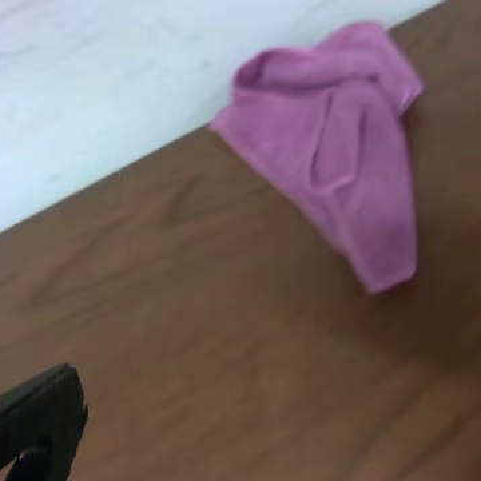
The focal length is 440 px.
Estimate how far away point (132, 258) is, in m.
0.357
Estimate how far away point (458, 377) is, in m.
0.239
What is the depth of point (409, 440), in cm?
23.0
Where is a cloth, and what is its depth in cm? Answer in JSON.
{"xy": [309, 124], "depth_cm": 34.3}
